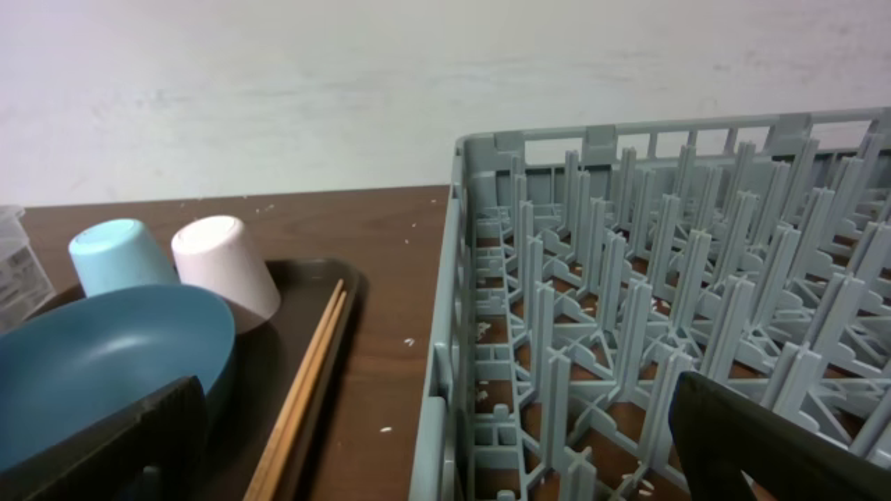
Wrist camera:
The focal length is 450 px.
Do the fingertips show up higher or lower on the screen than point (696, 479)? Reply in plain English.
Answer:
The fingertips are higher in the photo.
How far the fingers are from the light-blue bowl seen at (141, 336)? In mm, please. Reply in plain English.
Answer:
The distance from the fingertips to the light-blue bowl seen at (141, 336) is 361 mm.
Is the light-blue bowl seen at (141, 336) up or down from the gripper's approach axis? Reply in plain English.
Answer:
To aim directly at the light-blue bowl seen at (141, 336), the end effector must shift, in its own frame, down.
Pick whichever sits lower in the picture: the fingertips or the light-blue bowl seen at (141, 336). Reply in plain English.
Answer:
In the picture, the fingertips appear lower than the light-blue bowl seen at (141, 336).
